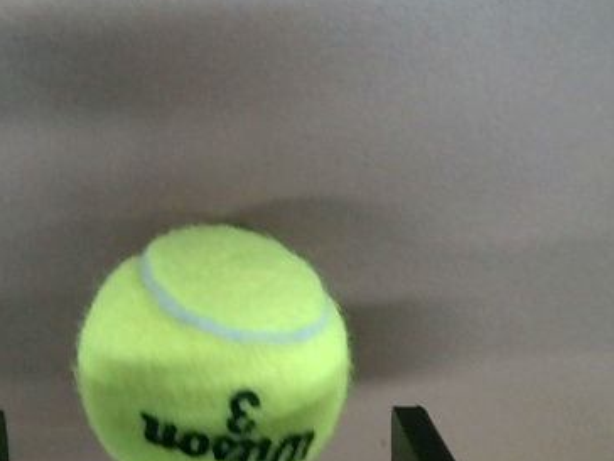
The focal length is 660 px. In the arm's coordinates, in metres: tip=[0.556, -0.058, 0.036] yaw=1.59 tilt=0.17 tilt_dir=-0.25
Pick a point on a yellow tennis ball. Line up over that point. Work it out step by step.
Yellow tennis ball: at (215, 360)
Where the gripper would land: (200, 422)
Error right in the image ≈ 0.006 m
Error up in the image ≈ 0.027 m
Image right, in the arm's axes = (cos(yaw), sin(yaw)) = (cos(1.59), sin(1.59)) = (-0.019, 1.000)
Image up, in the arm's axes = (-sin(yaw), cos(yaw)) = (-1.000, -0.019)
Move = error right × image right + error up × image up = 0.006 × (-0.019, 1.000) + 0.027 × (-1.000, -0.019) = (-0.027, 0.005) m
Goal = tip + move = (0.556, -0.058) + (-0.027, 0.005) = (0.529, -0.053) m
Distance to move = √((-0.027)² + 0.005²) = 0.027 m
Lined up before moving (within 0.02 m)? 0.027 ≥ 0.02, so no
